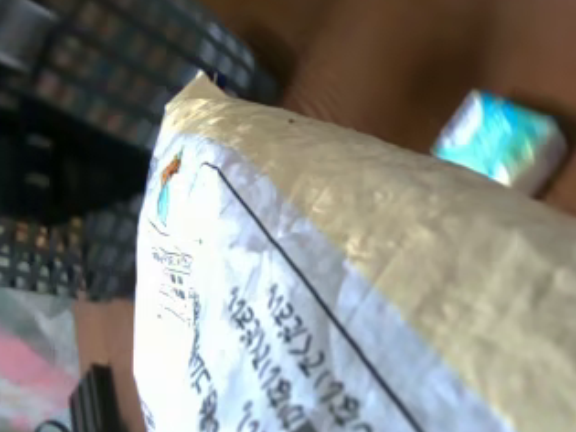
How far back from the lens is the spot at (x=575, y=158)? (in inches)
13.4

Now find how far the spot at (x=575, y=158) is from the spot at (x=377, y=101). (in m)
0.205

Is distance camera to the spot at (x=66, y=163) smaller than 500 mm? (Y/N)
Y

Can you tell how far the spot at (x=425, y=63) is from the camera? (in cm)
48.3

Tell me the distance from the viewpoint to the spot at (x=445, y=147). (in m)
0.382

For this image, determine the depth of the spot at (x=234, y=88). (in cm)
62.4

